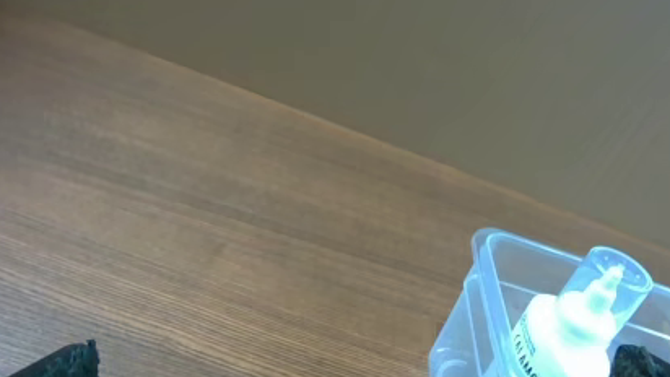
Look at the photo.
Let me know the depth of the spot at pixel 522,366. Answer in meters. approximately 0.242 m
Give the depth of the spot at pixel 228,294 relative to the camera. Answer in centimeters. approximately 34.0 cm
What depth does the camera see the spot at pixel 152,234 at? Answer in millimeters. approximately 364 mm
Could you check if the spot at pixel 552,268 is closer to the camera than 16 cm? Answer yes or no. no
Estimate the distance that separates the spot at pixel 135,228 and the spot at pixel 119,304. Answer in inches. approximately 2.8 in
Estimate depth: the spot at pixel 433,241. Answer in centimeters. approximately 47.5 cm
